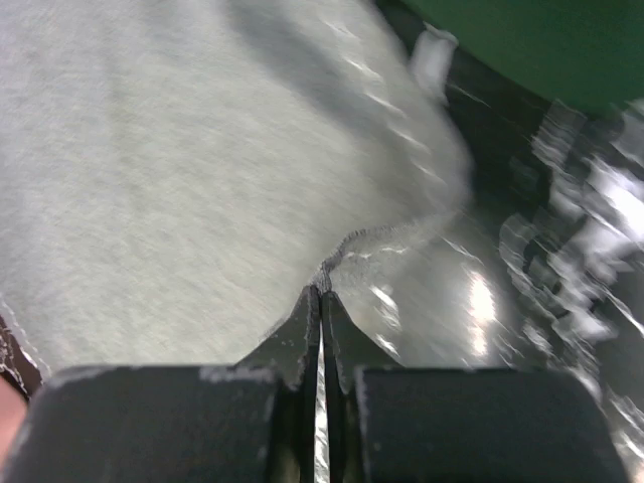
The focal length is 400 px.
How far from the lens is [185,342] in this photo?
331mm

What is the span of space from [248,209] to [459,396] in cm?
24.5

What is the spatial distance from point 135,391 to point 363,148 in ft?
0.675

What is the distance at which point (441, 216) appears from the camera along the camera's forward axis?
0.219 m

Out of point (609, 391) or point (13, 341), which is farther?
point (13, 341)

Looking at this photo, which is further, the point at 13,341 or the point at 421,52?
the point at 13,341

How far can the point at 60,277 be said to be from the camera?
0.367 m

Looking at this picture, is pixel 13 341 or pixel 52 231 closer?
pixel 52 231

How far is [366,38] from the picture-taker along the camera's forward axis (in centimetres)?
20.5

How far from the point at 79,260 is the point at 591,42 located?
15.39 inches

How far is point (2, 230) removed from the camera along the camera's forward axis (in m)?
0.379

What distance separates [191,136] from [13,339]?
1.183ft

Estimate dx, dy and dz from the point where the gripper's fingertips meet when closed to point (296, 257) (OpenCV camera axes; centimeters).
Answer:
(-1.8, -1.2, 11.4)

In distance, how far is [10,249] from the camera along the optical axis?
38.3 centimetres

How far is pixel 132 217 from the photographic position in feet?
1.012

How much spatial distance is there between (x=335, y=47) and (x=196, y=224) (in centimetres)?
15.5

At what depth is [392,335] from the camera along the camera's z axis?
0.254 meters

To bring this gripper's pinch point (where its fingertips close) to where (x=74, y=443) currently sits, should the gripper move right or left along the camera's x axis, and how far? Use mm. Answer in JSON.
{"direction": "left", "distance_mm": 18}

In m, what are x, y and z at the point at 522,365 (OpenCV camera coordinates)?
(0.115, 0.070, 0.229)

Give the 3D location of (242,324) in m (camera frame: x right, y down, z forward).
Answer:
(-0.064, 0.060, 0.301)

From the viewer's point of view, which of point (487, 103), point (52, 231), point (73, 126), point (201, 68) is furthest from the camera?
point (52, 231)

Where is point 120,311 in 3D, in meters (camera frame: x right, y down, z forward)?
(-0.185, 0.059, 0.351)

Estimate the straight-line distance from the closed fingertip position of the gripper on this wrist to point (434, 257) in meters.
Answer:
0.102

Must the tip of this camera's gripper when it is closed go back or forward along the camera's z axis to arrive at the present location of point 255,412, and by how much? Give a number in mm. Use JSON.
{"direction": "back", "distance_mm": 115}

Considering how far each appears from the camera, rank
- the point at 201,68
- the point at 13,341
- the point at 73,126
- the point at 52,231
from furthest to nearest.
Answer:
the point at 13,341 > the point at 52,231 > the point at 73,126 > the point at 201,68

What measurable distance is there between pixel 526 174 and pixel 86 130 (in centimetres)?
30.5

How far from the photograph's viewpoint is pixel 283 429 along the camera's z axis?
0.049 m
